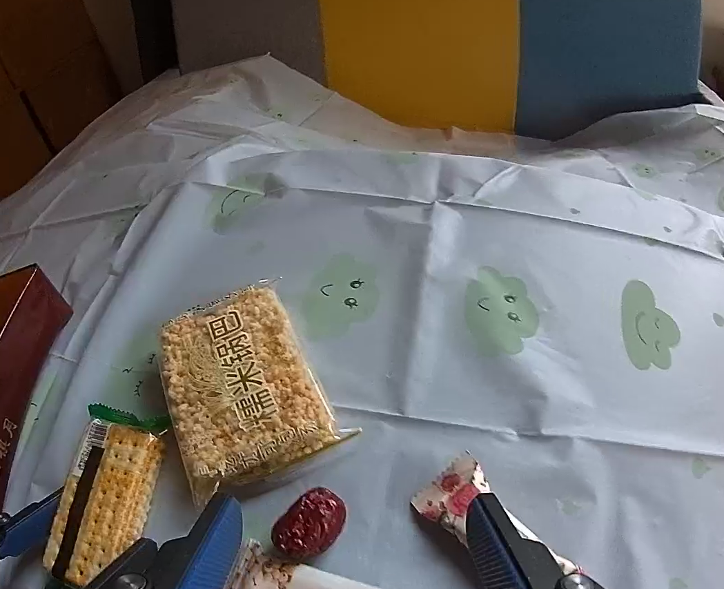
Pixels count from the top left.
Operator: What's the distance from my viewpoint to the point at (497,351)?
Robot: About 0.213 m
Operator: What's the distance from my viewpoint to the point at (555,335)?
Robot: About 0.217 m
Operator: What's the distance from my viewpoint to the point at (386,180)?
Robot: About 0.322 m
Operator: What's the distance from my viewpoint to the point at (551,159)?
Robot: About 0.597 m
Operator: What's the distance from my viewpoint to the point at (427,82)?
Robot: About 0.749 m
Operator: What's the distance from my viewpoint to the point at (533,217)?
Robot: About 0.283 m
